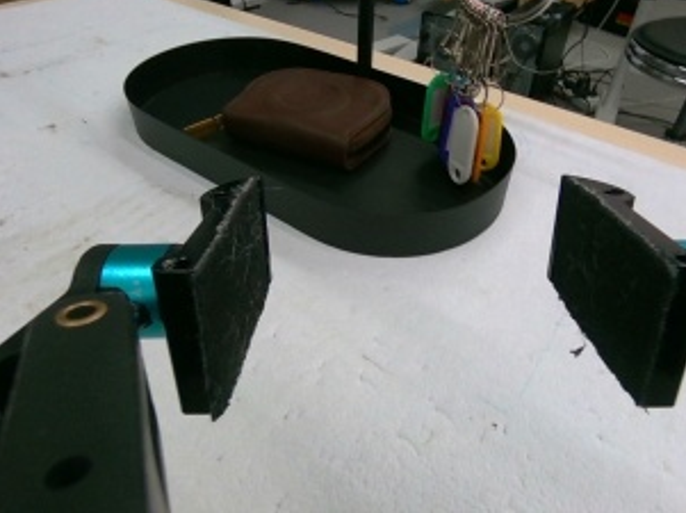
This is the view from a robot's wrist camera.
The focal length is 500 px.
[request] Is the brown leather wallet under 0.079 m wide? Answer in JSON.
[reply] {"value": false}
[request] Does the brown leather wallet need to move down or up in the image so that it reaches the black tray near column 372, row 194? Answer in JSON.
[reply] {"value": "down"}
